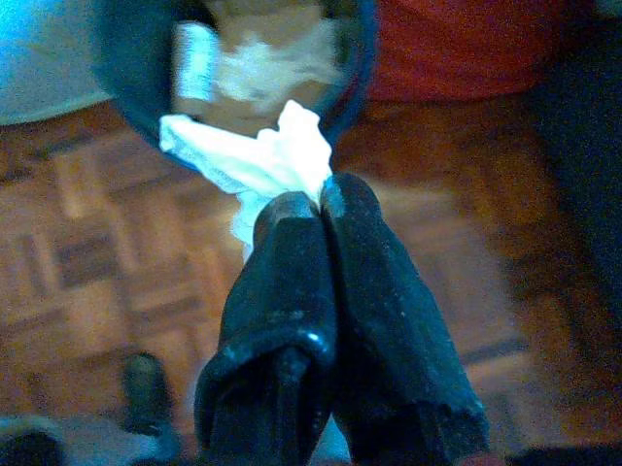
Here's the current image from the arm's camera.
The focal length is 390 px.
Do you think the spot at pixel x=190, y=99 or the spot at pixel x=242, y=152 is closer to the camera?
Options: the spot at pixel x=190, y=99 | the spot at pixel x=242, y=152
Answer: the spot at pixel x=242, y=152
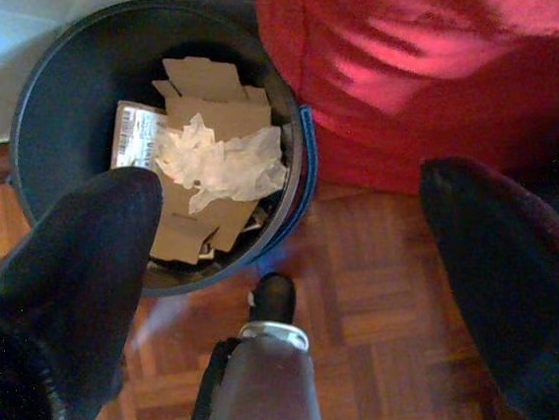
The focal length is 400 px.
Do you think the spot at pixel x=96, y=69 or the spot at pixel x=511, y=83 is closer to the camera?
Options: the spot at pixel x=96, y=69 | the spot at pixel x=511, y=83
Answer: the spot at pixel x=511, y=83
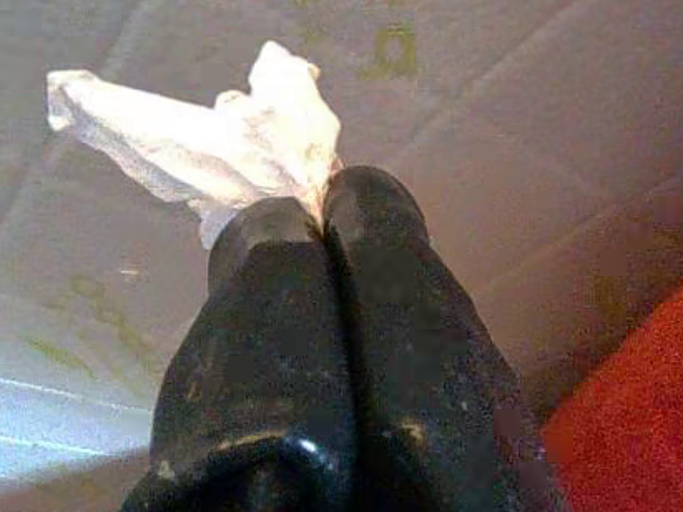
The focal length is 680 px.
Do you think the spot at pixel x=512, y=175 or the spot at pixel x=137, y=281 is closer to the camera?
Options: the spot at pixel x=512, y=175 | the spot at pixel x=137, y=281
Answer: the spot at pixel x=512, y=175
